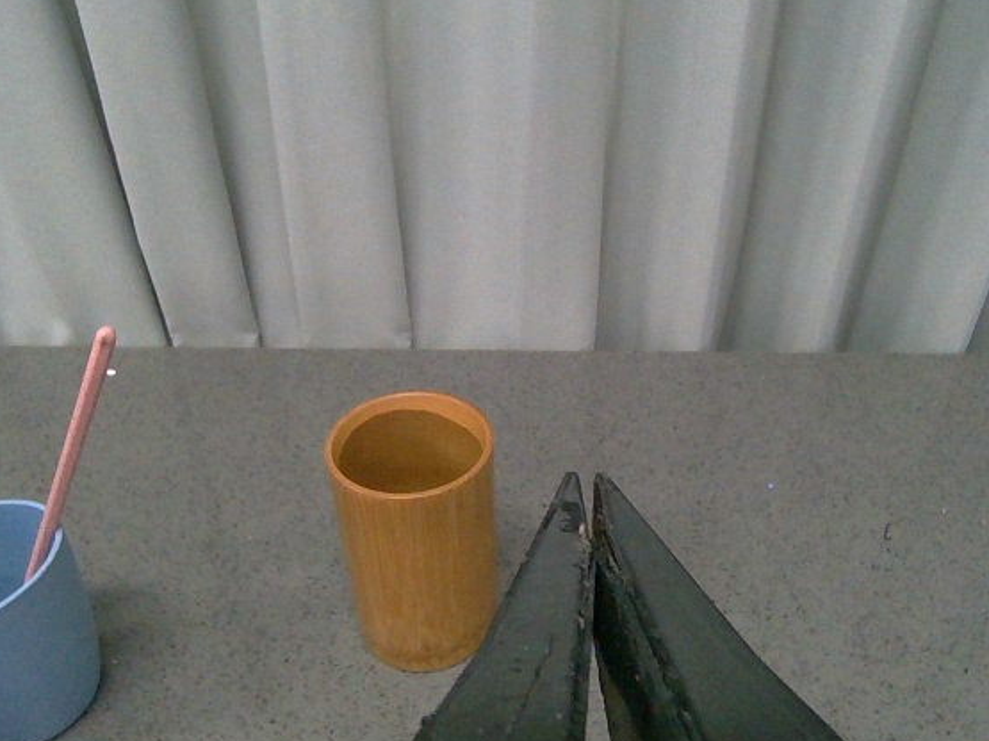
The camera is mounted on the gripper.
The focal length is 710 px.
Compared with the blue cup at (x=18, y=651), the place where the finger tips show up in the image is higher.
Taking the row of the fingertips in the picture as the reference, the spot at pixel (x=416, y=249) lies above it.
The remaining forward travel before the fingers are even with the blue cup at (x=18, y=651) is 0.117m.
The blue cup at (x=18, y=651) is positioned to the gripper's left.
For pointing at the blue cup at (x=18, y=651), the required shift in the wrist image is down.
